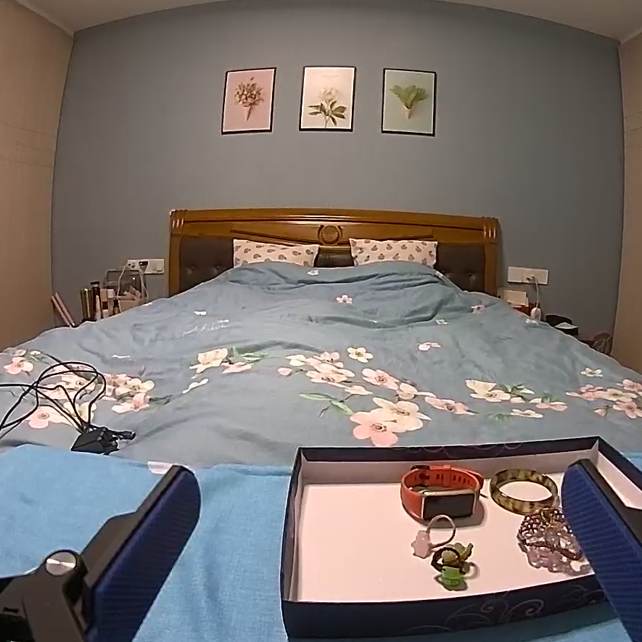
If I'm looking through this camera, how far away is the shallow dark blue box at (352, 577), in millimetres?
264
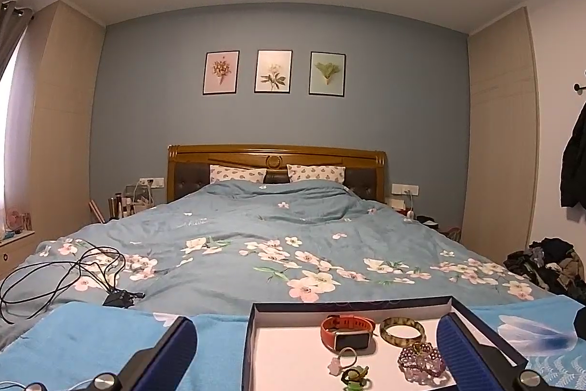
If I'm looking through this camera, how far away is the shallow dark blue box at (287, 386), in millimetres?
268
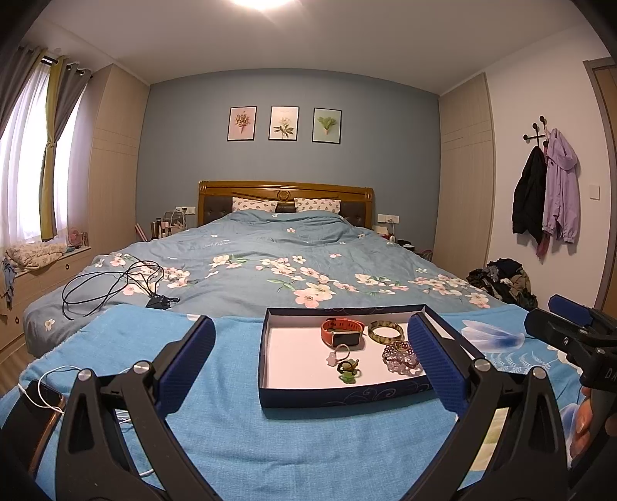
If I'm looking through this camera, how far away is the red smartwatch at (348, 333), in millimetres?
330
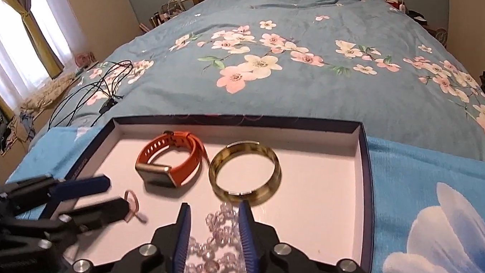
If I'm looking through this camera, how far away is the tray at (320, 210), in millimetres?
149
